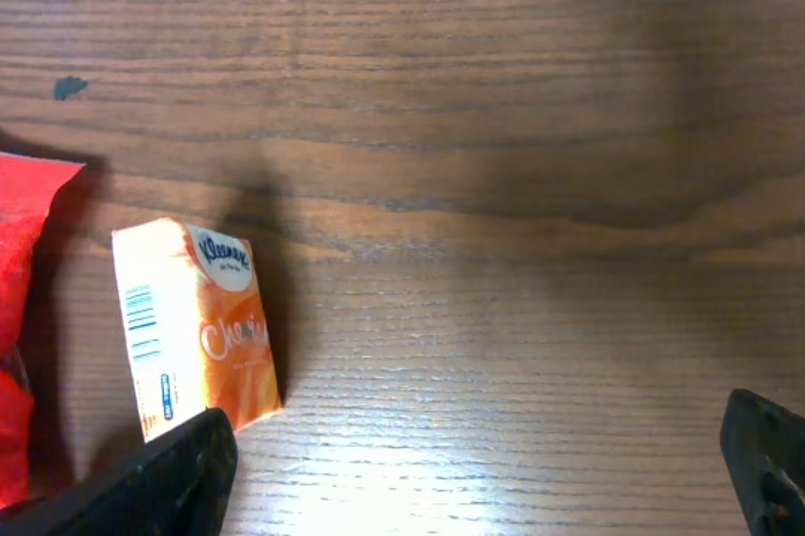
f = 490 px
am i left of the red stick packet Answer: No
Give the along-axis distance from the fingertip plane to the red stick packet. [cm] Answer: 11.8
